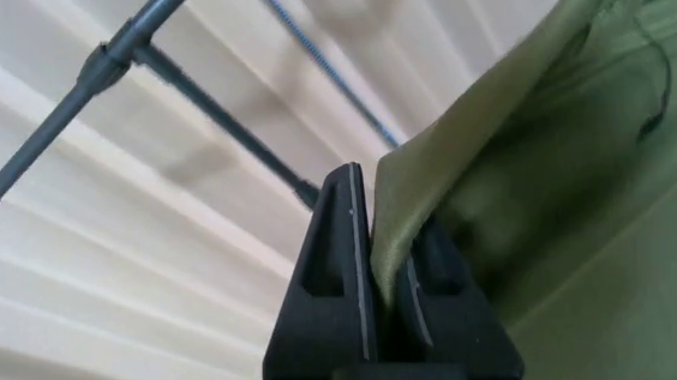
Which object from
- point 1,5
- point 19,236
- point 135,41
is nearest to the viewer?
point 135,41

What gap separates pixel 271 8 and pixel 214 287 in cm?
67.9

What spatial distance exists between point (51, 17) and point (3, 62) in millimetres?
112

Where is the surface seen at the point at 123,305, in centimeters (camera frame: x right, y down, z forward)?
(-53.6, 28.7, 95.7)

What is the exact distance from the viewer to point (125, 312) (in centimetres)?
98.0

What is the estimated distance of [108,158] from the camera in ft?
2.280

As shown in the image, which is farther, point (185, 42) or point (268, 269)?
point (268, 269)

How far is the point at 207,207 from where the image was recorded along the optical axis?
2.634 feet

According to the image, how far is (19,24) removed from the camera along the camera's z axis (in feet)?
1.809

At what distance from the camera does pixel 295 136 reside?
29.28 inches

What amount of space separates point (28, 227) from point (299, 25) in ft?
2.182

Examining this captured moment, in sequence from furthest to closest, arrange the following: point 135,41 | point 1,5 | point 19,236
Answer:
point 19,236, point 1,5, point 135,41

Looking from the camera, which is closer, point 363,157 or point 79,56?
point 79,56

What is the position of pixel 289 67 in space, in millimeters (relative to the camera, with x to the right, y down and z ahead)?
(-80, -200, 637)

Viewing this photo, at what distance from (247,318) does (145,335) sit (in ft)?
0.920

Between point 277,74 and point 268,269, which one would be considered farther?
point 268,269

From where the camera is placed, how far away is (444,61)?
27.10 inches

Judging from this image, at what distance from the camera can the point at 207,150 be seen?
707mm

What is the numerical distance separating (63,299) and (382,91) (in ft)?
2.879

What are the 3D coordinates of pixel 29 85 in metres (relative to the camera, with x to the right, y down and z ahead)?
(-0.479, -0.162, 0.599)

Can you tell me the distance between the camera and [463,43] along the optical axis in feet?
2.186

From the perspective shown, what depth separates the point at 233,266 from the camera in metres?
0.934

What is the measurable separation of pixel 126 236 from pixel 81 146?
0.228 meters
